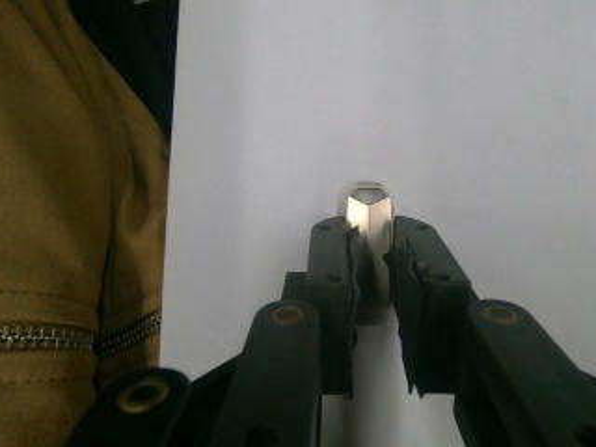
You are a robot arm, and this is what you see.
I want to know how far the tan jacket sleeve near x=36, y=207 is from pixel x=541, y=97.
150 mm
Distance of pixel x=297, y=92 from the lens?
117 mm
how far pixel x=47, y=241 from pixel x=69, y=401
47 mm
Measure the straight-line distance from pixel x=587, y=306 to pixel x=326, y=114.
89 mm
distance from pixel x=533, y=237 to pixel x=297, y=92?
78 mm
